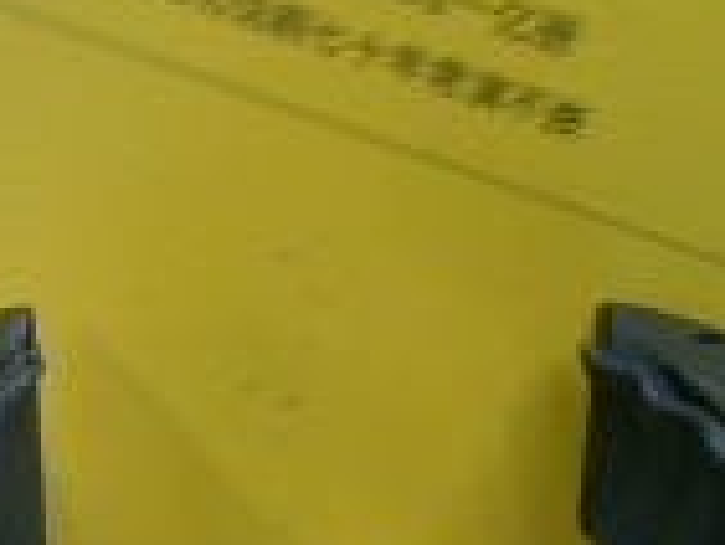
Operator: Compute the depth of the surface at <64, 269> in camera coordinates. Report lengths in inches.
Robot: 4.8 inches
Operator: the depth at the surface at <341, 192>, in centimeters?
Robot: 11.9 centimeters
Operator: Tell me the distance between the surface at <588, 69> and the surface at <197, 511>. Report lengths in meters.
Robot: 0.066 meters
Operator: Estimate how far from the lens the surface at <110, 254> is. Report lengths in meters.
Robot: 0.122 meters
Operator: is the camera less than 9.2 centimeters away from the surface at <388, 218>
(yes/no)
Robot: no
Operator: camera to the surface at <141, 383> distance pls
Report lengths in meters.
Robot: 0.126 meters
